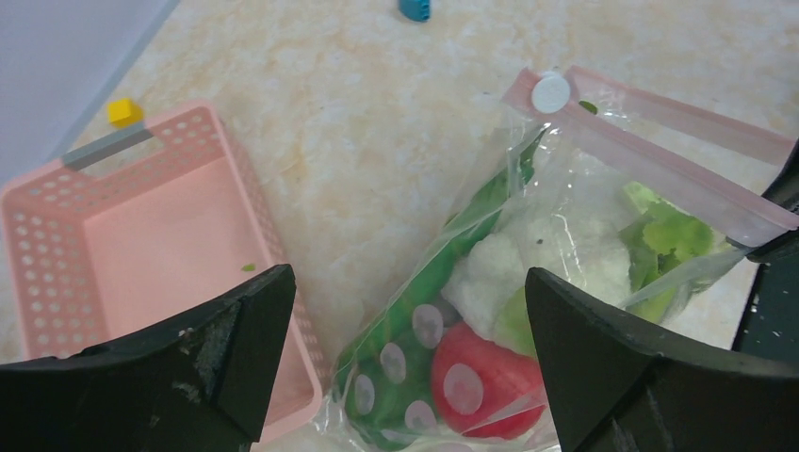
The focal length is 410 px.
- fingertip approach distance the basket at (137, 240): 182 mm.
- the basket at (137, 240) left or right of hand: Left.
